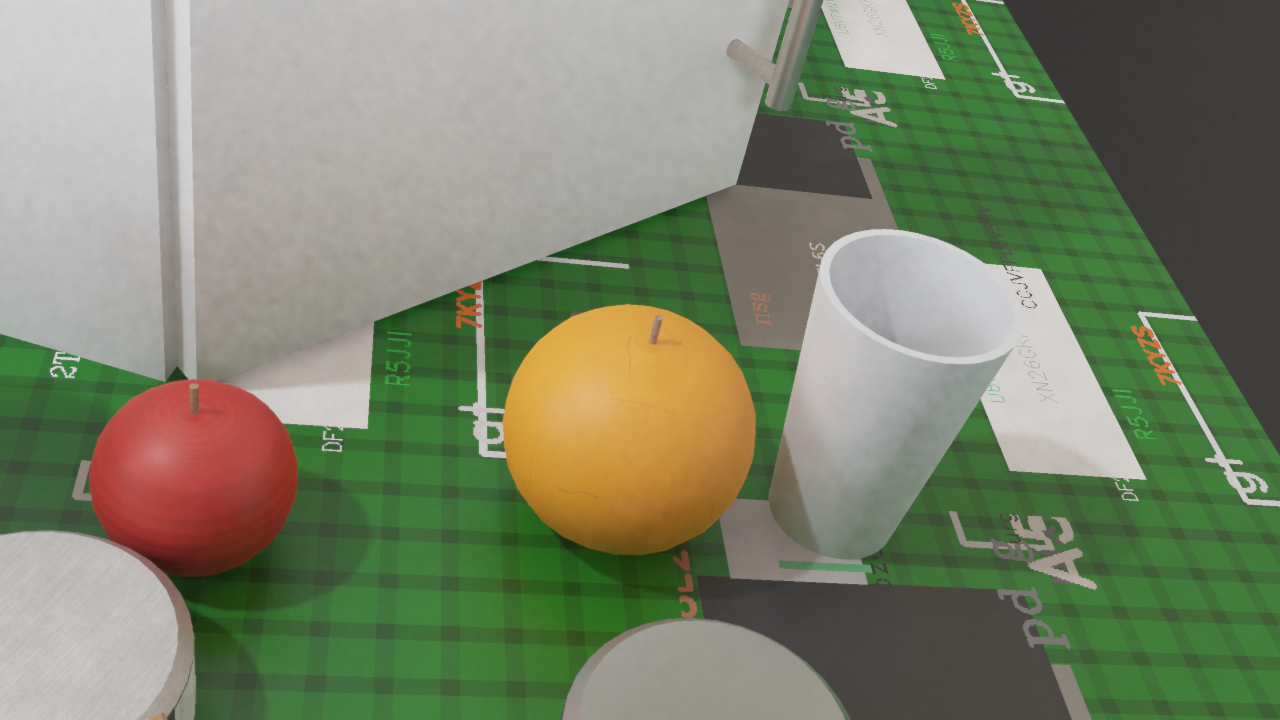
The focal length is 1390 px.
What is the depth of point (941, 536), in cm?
50.4
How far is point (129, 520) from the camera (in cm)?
39.5
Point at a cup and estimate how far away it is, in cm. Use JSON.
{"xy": [882, 389], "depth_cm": 42.5}
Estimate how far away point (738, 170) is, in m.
0.641
